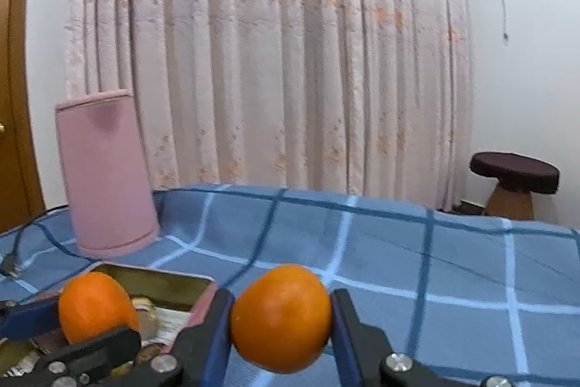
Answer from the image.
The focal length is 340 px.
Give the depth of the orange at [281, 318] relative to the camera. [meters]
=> About 0.099 meters
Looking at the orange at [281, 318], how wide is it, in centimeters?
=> About 3.5 centimeters
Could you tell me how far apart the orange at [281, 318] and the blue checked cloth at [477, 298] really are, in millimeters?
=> About 300 millimeters
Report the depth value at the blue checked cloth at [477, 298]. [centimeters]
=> About 30.6 centimeters
